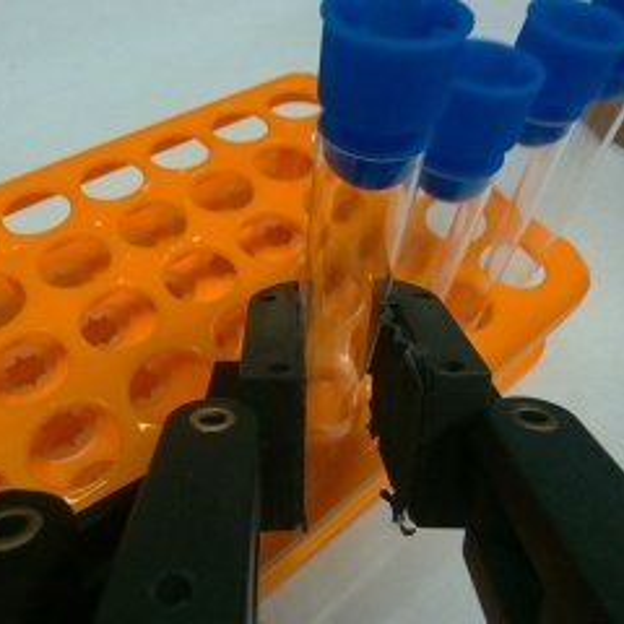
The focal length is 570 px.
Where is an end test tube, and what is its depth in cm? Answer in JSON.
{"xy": [497, 76], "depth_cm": 6.8}
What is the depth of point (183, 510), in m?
0.056
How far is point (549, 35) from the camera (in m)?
0.085
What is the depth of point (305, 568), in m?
0.144
